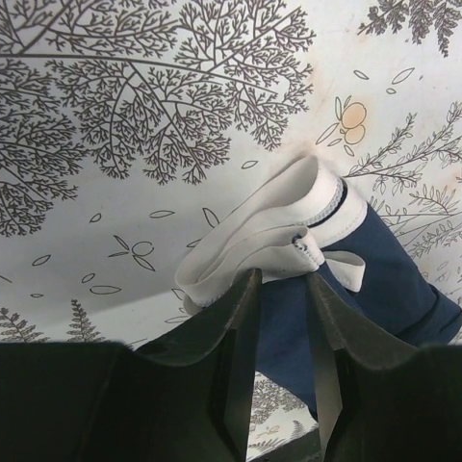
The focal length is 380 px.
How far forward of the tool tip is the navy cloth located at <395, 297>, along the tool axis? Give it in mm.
18 mm.
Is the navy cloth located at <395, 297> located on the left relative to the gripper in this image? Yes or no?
No.
